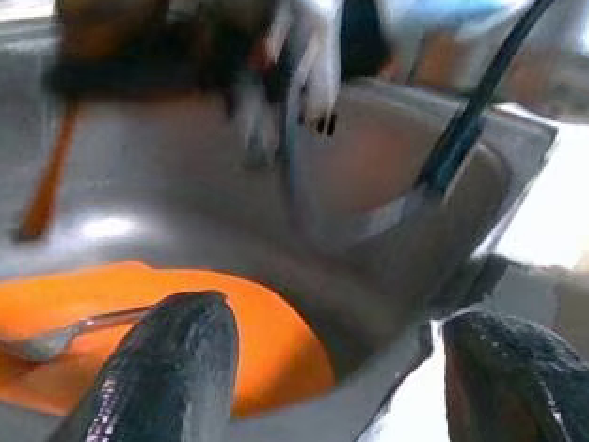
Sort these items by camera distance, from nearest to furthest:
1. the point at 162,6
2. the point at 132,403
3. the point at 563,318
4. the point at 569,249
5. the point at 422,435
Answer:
1. the point at 132,403
2. the point at 422,435
3. the point at 162,6
4. the point at 563,318
5. the point at 569,249

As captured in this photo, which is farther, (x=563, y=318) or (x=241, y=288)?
(x=241, y=288)

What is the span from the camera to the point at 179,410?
7.1 centimetres

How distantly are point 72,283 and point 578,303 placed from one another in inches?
12.41

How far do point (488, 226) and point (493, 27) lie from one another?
0.482 feet

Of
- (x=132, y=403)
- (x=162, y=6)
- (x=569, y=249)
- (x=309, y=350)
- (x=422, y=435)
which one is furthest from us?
(x=309, y=350)

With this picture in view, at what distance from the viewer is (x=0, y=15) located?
590 millimetres

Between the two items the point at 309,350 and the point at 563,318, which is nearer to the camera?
the point at 563,318

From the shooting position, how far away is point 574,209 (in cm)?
45.1

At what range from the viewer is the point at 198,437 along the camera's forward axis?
0.079m

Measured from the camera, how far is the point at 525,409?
74mm

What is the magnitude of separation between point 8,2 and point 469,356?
0.622 m

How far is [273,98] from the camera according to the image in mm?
285

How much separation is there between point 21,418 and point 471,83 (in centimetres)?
20.8

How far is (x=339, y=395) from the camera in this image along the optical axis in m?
0.250

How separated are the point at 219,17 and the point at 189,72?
0.078ft

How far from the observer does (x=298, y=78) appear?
282mm

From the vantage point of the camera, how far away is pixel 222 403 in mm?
99

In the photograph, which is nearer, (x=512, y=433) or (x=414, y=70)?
(x=512, y=433)

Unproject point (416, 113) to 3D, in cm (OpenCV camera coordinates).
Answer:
(9.4, -8.2, 59.5)

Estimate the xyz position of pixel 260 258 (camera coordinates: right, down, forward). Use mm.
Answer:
(-31, 35, 658)

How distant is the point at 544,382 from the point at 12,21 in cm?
57.3

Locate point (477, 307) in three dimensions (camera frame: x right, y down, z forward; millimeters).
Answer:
(77, 37, 320)
